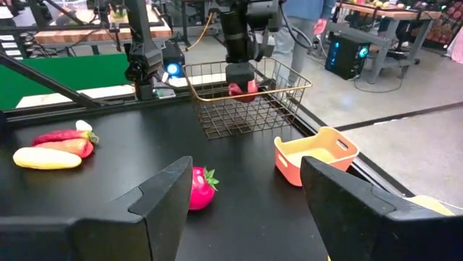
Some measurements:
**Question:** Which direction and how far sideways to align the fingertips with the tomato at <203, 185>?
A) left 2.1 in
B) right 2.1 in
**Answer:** A

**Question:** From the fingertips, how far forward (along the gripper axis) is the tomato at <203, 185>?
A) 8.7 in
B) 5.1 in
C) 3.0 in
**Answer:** A

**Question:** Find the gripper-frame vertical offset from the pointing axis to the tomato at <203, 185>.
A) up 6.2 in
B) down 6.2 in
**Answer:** B

